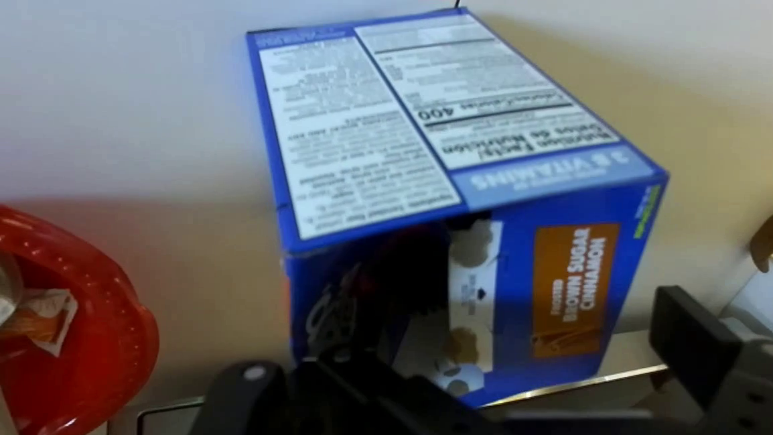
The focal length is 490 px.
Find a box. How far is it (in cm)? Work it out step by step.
Position in the image: (469, 195)
Edges: (280, 230), (667, 175)
Apparent size = √((667 − 280)² + (230 − 175)²) = 391 px
Physical size ≈ 8.9 cm
Distance = focal length × physical size ÷ apparent size = 490 × 8.9 ÷ 391 = 11.2 cm
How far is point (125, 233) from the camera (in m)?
0.23
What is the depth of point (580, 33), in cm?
25.7
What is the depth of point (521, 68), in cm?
17.2
